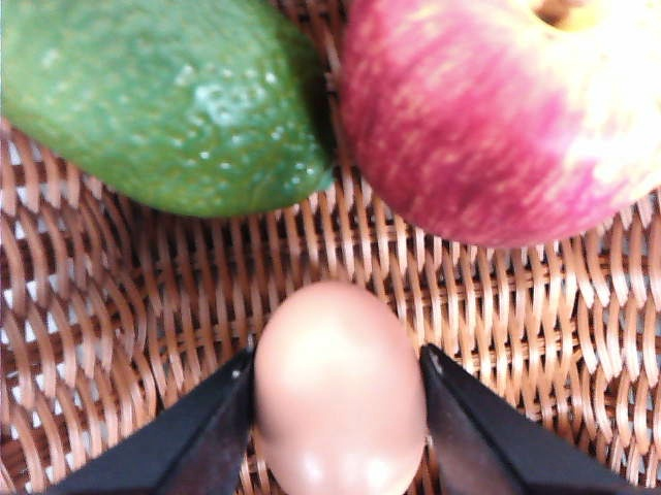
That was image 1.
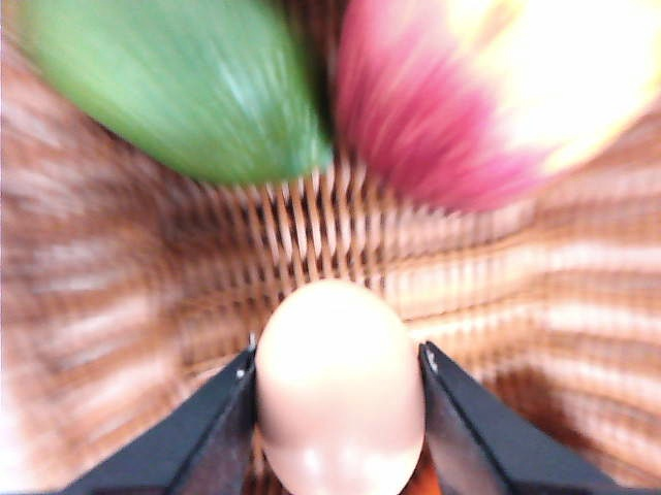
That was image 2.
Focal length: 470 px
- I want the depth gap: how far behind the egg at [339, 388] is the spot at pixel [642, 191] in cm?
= 3.4
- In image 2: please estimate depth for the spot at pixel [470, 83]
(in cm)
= 9.5
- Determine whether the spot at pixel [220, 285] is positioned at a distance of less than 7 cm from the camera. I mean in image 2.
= no
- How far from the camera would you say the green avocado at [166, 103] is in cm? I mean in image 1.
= 8.2
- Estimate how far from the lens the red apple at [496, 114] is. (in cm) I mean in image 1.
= 6.6
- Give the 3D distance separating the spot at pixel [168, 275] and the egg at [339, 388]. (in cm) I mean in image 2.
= 9.1
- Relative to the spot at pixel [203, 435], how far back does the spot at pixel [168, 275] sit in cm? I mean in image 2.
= 7.9
